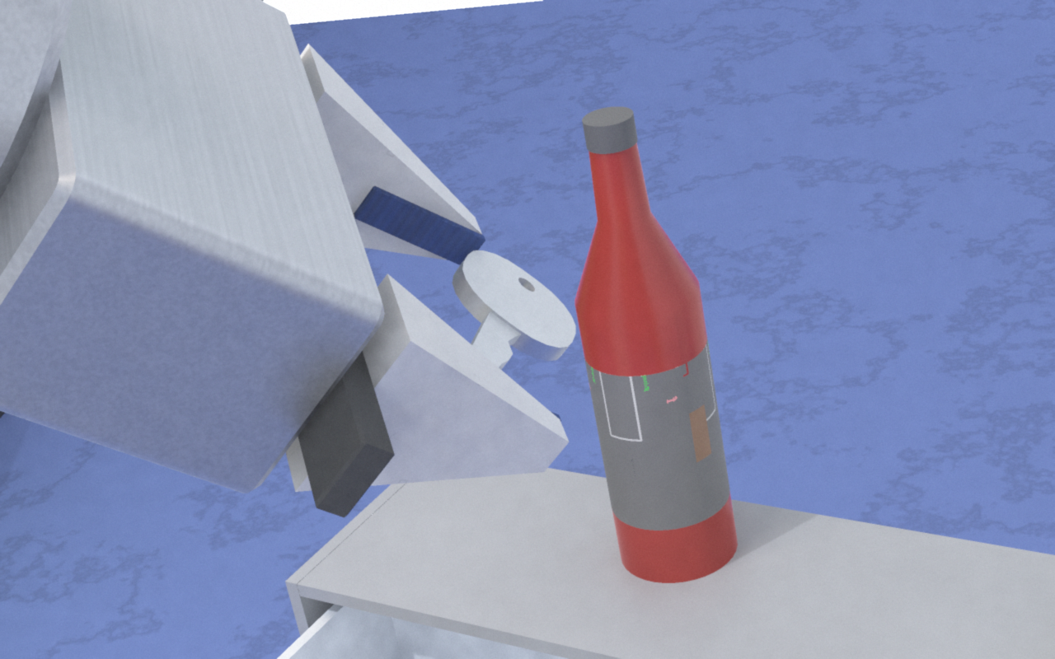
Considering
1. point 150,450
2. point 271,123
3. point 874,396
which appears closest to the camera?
point 150,450

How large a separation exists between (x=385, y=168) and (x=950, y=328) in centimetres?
233.1

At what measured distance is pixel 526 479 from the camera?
135.6 centimetres

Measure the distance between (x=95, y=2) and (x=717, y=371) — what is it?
2337 mm

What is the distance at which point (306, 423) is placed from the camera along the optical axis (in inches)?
11.66

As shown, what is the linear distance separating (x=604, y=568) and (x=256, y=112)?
37.45 inches

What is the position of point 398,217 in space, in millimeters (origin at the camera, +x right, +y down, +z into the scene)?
(-25, -21, 368)

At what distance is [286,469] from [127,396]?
7.623ft

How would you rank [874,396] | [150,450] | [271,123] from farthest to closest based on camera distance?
[874,396] > [271,123] > [150,450]

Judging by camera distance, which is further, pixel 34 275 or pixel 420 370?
pixel 420 370

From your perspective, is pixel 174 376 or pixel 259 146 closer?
pixel 174 376

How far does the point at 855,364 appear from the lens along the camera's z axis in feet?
8.436

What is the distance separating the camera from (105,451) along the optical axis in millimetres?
2720

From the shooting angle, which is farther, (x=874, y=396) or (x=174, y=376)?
(x=874, y=396)

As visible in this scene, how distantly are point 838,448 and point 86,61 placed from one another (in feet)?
7.080

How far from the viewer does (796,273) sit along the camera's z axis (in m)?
2.842

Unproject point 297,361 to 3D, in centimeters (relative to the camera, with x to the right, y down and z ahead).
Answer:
(-3.4, 0.5, 28.7)

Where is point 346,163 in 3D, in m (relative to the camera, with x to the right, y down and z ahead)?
(-0.034, -0.031, 0.359)

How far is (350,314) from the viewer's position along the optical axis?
28.4 cm

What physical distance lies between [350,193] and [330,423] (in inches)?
3.28

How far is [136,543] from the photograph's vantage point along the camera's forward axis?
2.481 meters

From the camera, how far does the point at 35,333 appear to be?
0.891ft

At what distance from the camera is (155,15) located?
318 millimetres
